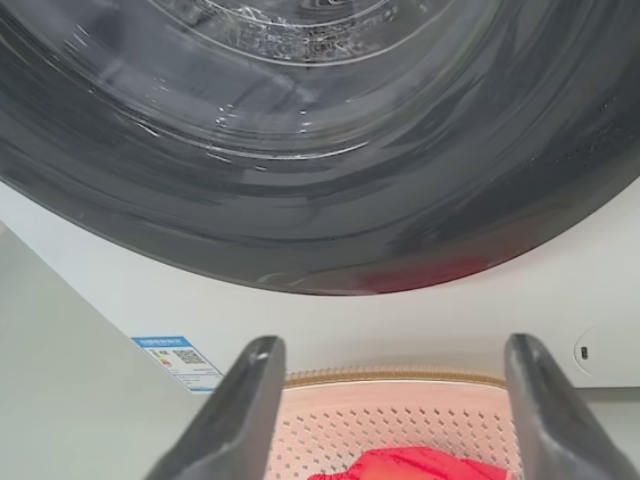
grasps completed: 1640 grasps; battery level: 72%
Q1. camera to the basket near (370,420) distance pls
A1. 456 millimetres

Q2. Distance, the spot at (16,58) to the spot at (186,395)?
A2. 472 millimetres

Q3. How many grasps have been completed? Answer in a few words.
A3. 1640 grasps

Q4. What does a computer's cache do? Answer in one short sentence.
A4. It keeps frequently used data close at hand so it can be reached faster.

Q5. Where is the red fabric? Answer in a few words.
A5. In the pink basket

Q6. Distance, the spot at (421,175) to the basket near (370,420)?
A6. 221 millimetres

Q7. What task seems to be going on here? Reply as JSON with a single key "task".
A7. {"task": "doing laundry"}

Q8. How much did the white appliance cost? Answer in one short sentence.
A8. I can't tell its price from the photo.

